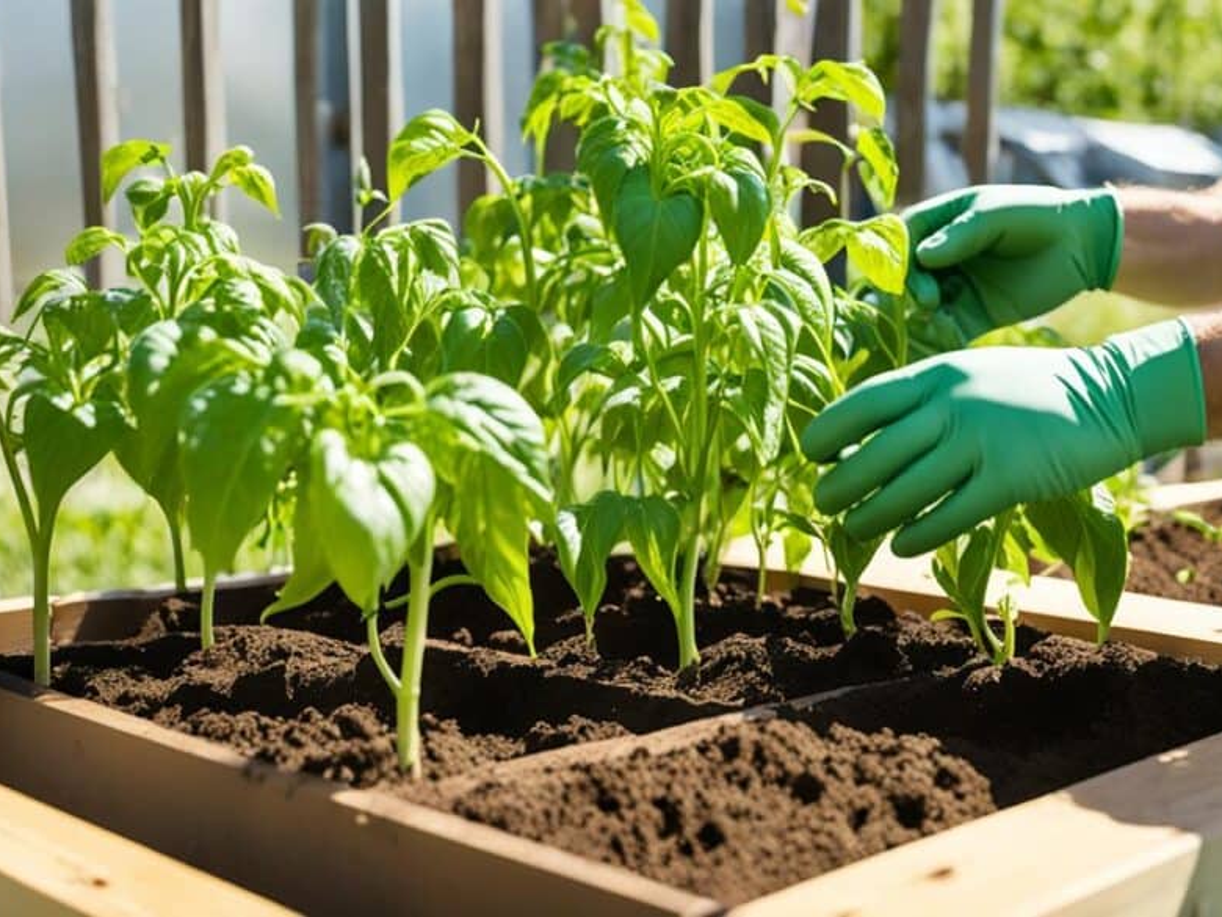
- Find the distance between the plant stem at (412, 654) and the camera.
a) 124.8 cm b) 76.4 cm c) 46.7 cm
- a
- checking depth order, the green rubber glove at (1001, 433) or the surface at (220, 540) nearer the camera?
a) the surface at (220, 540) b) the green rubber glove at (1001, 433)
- a
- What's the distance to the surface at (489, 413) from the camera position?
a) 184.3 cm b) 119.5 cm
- b
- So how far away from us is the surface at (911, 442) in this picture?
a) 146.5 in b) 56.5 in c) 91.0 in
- b
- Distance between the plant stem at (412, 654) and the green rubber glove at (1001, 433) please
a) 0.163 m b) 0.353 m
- b
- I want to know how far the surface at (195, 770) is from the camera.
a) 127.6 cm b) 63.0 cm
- a
